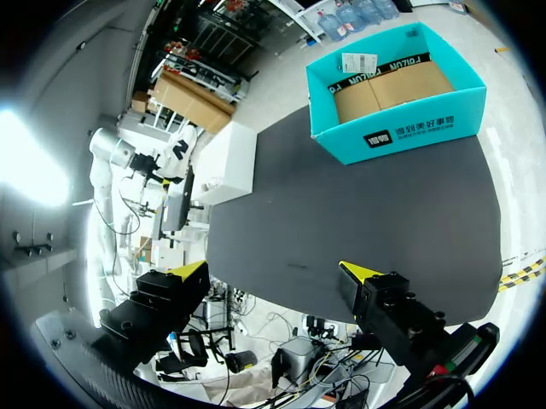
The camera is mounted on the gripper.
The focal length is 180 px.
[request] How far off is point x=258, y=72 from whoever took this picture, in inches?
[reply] The camera is 119.5 inches from point x=258, y=72.
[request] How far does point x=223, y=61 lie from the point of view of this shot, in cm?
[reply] 291.3 centimeters, roughly.
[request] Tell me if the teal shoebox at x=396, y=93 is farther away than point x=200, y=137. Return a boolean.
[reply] False
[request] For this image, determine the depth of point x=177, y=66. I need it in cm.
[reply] About 218.4 centimeters.
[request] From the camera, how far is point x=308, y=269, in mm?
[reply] It's roughly 468 millimeters from the lens.
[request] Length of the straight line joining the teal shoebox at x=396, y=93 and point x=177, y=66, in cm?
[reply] I'd say 347.3 centimeters.
